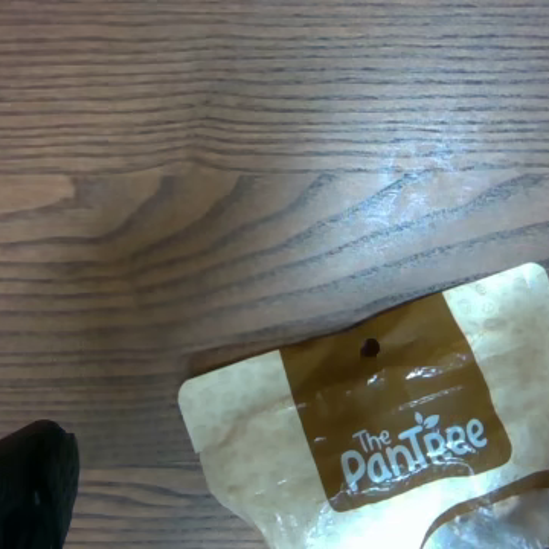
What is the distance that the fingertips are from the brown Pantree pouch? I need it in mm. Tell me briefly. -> 95 millimeters away.
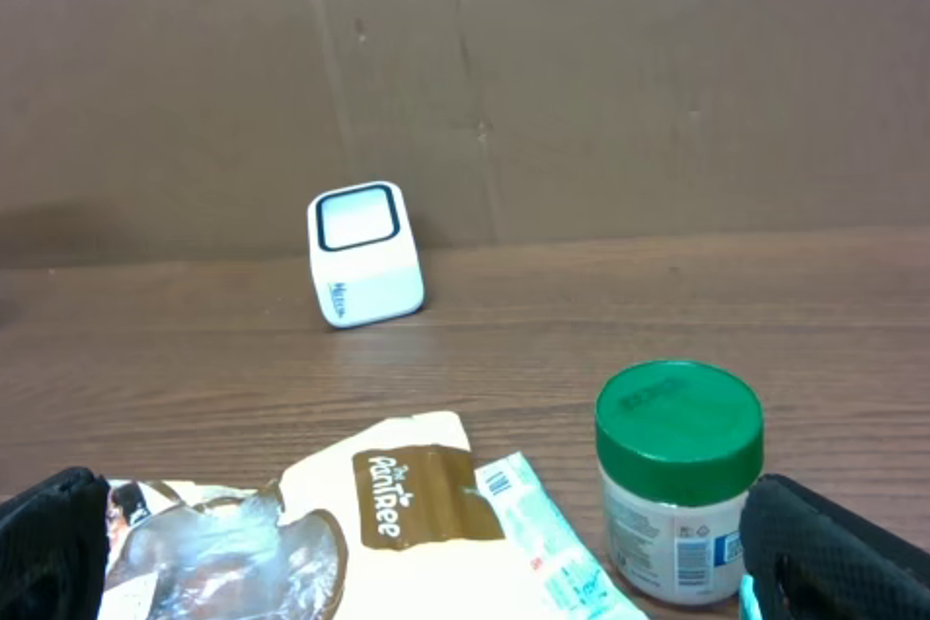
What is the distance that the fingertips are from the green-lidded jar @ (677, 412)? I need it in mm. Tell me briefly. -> 188 millimeters away.
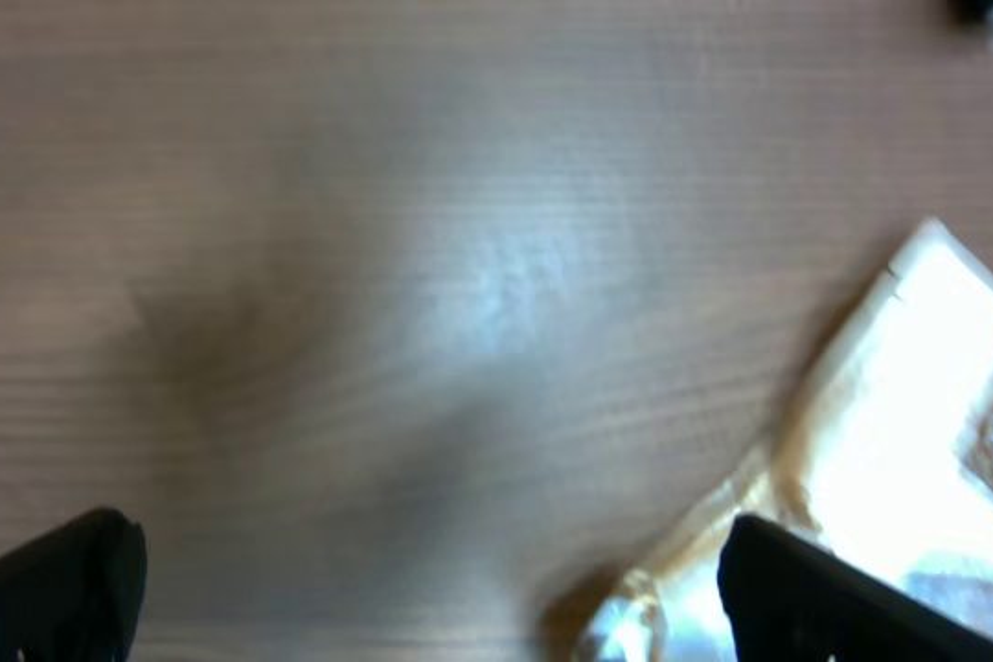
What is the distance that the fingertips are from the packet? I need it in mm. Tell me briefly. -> 213 millimeters away.
